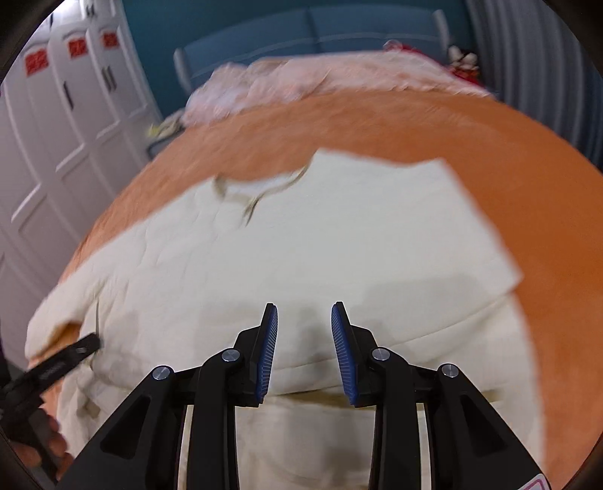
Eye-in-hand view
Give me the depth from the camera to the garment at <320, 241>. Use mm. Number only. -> 224
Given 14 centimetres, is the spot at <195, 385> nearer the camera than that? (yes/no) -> Yes.
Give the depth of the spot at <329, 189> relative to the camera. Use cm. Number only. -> 27
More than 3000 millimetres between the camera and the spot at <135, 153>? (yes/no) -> No.
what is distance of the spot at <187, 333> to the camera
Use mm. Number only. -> 190
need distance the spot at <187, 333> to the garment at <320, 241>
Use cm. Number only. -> 16
